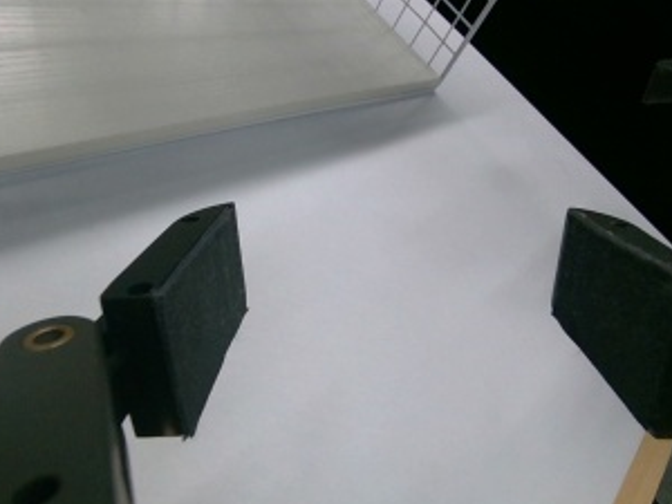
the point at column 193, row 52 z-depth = 325 mm
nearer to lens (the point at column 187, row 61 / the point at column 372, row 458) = the point at column 372, row 458
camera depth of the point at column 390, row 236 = 303 mm
